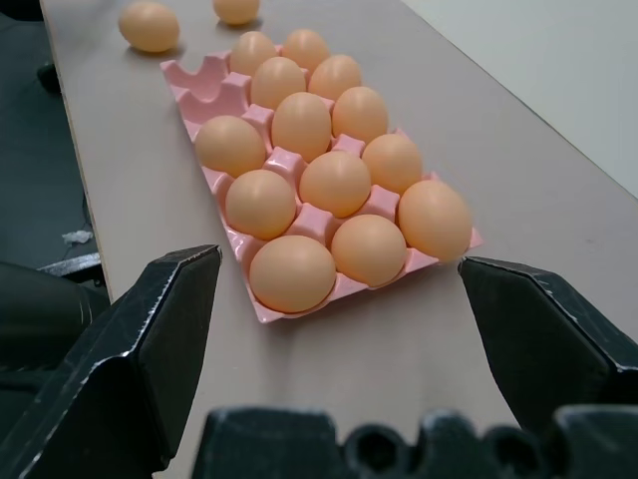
(1) Which is nearer to the camera, would you say: the surface at column 115, row 50 or the surface at column 162, row 139?
Solution: the surface at column 162, row 139
(2) Could you check which is nearer to the camera, the surface at column 61, row 321 or the surface at column 296, row 49?
Solution: the surface at column 296, row 49
(3) What's the distance to the surface at column 99, row 232 from the camera position?
Solution: 24.4cm
